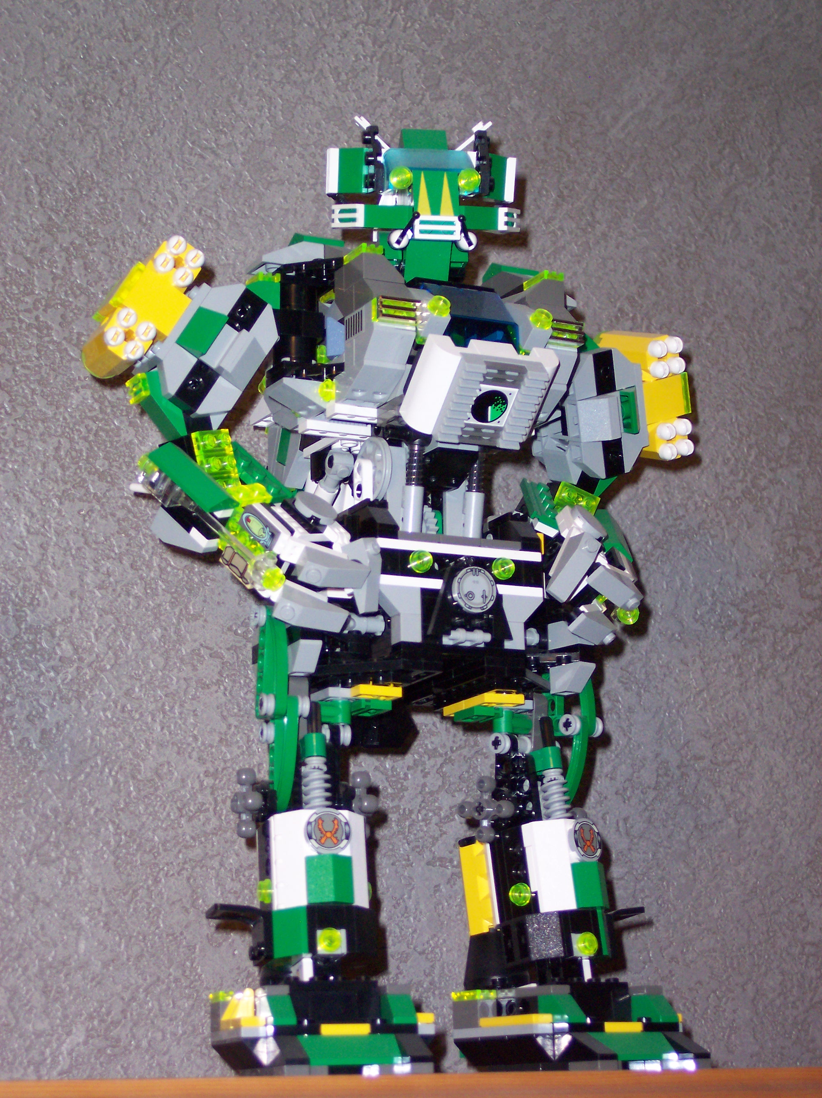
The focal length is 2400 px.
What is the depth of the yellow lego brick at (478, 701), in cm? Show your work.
Opposite edges: (443, 707), (524, 695)
Actual size ≈ 2.9 cm
Size in pixels = sqrt((524 - 443)^2 + (707 - 695)^2) = 82 px
Distance = focal length * actual size / size in pixels = 2400 * 2.9 / 82 = 84.9 cm
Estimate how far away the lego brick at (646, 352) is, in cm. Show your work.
Opposite edges: (597, 340), (682, 349)
Actual size ≈ 3.3 cm
Size in pixels = sqrt((682 - 597)^2 + (349 - 340)^2) = 85 px
Distance = focal length * actual size / size in pixels = 2400 * 3.3 / 85 = 93.2 cm
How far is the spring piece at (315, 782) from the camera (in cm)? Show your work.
Opposite edges: (315, 756), (317, 808)
Actual size ≈ 1.8 cm
Size in pixels = sqrt((317 - 315)^2 + (808 - 756)^2) = 52 px
Distance = focal length * actual size / size in pixels = 2400 * 1.8 / 52 = 83.1 cm
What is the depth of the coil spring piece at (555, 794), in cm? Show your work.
Opposite edges: (549, 769), (558, 819)
Actual size ≈ 1.9 cm
Size in pixels = sqrt((558 - 549)^2 + (819 - 769)^2) = 51 px
Distance = focal length * actual size / size in pixels = 2400 * 1.9 / 51 = 89.4 cm
